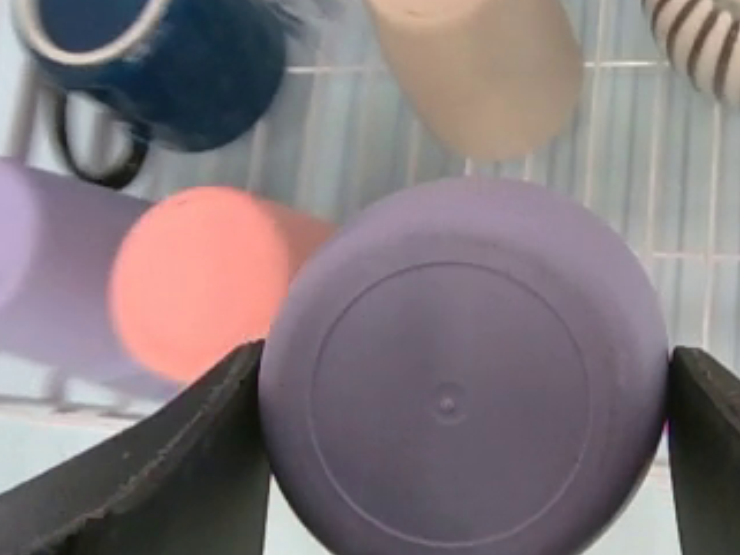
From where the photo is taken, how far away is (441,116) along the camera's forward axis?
350mm

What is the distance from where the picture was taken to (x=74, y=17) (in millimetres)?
374

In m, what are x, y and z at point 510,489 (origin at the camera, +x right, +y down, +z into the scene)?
(0.019, 0.029, 0.121)

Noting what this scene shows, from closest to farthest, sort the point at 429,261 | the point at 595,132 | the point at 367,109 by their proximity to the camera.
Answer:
the point at 429,261 → the point at 595,132 → the point at 367,109

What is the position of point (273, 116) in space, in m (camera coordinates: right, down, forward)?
(-0.048, -0.083, 0.469)

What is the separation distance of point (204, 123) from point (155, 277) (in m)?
0.150

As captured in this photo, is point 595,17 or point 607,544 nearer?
point 607,544

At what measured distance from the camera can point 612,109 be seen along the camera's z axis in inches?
16.32

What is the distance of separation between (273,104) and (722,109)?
222 mm

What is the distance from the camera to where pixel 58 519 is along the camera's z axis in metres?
0.083

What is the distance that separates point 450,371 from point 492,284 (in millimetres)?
13

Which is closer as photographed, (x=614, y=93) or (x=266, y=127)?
(x=614, y=93)

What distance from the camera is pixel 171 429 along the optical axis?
0.109m

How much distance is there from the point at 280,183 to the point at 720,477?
0.375 m

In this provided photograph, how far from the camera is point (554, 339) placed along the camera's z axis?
0.119 meters

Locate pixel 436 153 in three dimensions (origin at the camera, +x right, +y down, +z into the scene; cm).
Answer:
(3.3, -6.1, 44.1)

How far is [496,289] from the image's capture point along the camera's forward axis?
0.394 feet

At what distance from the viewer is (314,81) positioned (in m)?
0.461

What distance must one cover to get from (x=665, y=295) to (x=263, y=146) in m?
0.212

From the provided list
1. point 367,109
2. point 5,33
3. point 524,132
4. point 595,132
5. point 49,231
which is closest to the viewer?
point 49,231

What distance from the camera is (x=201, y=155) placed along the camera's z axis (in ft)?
1.586

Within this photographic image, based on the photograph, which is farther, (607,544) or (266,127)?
(266,127)
